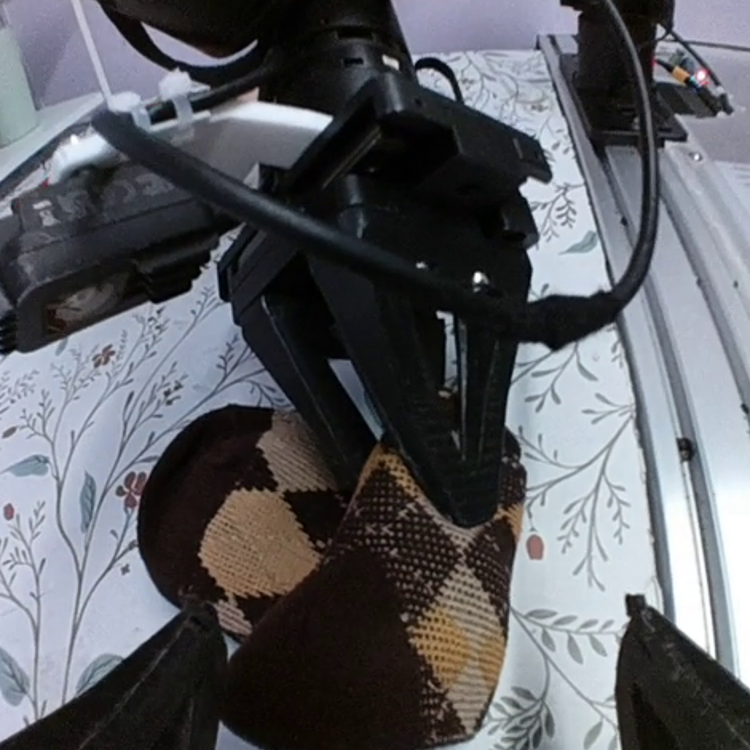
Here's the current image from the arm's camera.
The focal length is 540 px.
How far does the TCP still need to travel forward to reach the level of the sock fabric located at (241, 508) (m)? Digits only.
Answer: 0.053
From the wrist camera view, is the sock fabric located at (241, 508) on the gripper's left side? Answer yes or no.
Answer: yes
